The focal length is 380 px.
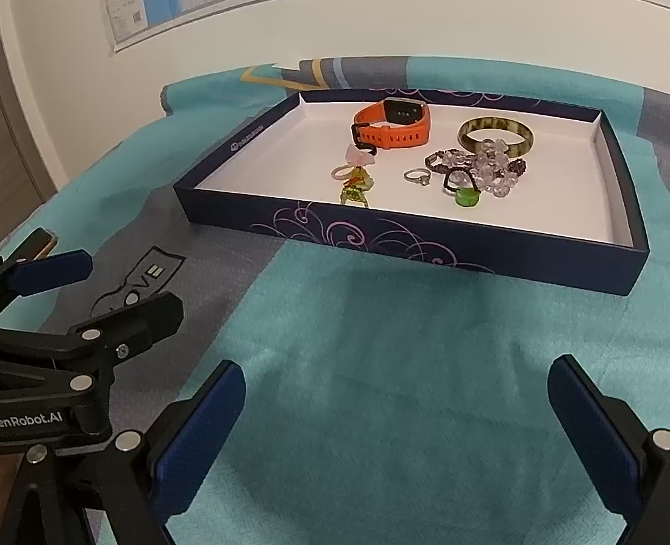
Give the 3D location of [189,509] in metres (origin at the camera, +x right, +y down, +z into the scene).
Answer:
(-0.063, 0.095, 0.122)

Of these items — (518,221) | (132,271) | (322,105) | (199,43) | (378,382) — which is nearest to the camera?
(378,382)

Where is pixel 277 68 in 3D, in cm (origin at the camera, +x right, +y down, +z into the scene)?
(-8.3, -26.1, 43.0)

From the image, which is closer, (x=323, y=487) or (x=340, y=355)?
(x=323, y=487)

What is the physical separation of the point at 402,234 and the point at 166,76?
23.79 inches

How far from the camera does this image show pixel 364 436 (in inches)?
5.32

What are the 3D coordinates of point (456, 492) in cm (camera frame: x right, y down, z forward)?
(4.0, 7.9, 11.1)

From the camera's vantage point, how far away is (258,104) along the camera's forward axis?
0.474 meters

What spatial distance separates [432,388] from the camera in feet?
0.471

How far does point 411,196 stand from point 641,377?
0.173 metres

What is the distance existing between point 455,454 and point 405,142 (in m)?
0.231

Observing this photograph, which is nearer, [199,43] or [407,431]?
[407,431]

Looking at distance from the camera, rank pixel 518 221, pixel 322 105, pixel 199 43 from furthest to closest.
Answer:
pixel 199 43 > pixel 322 105 > pixel 518 221

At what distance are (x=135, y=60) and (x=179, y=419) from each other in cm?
74.4

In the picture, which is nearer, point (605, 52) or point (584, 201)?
point (584, 201)

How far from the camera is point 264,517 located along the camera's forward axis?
11.8cm

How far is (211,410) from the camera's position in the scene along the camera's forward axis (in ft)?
0.299

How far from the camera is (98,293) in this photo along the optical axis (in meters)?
0.232

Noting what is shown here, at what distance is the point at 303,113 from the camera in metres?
0.363

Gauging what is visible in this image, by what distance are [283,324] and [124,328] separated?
82mm

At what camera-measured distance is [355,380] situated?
0.154 m

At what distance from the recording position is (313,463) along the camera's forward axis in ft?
0.430

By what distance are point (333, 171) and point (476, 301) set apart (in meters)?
0.153
